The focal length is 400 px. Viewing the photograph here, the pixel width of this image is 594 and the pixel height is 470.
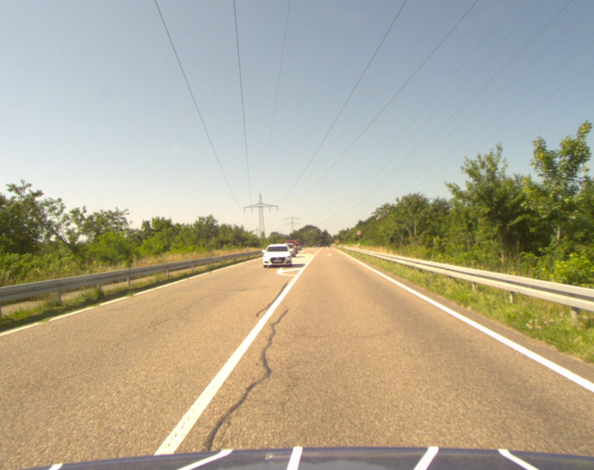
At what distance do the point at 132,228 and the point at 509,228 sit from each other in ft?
113

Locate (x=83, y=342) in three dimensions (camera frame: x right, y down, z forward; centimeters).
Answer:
(-374, 189, 697)

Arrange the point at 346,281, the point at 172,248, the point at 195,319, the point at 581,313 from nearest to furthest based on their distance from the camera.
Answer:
the point at 581,313, the point at 195,319, the point at 346,281, the point at 172,248

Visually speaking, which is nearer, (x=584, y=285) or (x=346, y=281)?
(x=584, y=285)

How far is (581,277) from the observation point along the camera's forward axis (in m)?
10.6

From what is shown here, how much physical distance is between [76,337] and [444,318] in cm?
721

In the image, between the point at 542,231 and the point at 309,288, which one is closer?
the point at 309,288

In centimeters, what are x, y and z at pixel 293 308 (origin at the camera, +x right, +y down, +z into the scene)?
(-10, 186, 1001)

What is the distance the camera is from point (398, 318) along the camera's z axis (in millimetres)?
8380

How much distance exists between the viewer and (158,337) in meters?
7.29

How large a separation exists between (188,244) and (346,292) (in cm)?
2941

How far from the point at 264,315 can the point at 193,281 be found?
959 centimetres

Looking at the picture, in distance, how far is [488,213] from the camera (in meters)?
20.2

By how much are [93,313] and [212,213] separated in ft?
211

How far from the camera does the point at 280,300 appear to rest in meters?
11.6

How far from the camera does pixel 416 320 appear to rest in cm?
807

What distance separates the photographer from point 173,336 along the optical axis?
737cm

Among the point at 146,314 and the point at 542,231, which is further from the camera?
the point at 542,231

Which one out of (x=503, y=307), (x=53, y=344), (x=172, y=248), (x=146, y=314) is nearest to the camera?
(x=53, y=344)

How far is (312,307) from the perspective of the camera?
10157mm

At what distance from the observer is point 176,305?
11040 millimetres

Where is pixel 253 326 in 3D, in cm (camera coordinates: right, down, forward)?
(-88, 186, 806)

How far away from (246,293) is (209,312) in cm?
354
